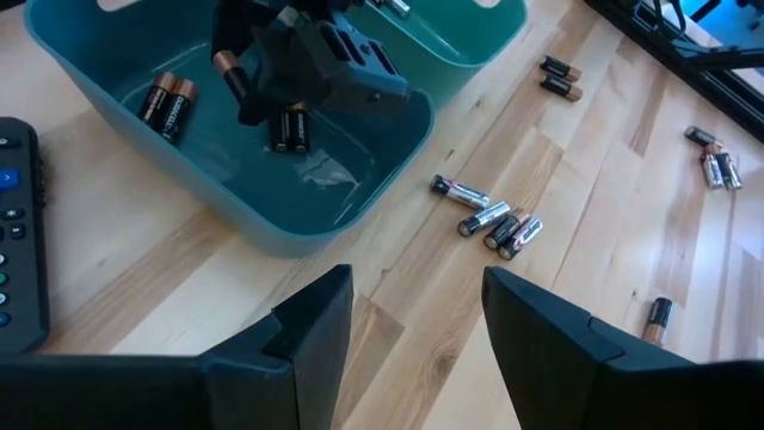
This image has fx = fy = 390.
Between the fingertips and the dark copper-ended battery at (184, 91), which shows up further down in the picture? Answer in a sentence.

In the picture, the fingertips appear further down.

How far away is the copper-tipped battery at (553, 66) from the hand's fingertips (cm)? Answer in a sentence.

The copper-tipped battery at (553, 66) sits 43.0 cm from the gripper's fingertips.

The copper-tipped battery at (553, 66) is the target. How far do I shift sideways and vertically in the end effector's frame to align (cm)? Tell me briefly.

Go 18.3 cm right and 7.1 cm up.

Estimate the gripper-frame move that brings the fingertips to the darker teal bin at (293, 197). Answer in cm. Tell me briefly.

Move 7.7 cm left, 2.4 cm down and 16.9 cm forward.

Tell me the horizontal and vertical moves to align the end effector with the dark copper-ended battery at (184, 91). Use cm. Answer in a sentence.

The sideways and vertical offset from the gripper's axis to the dark copper-ended battery at (184, 91) is 15.3 cm left and 4.8 cm up.

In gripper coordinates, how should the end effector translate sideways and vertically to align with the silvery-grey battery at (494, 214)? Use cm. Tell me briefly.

Move the gripper 8.0 cm right and 5.0 cm down.

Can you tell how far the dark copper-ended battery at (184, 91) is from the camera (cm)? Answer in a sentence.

The dark copper-ended battery at (184, 91) lies at roughly 27.1 cm from the camera.

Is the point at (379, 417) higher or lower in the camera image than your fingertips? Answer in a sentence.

The point at (379, 417) is lower in the camera image.

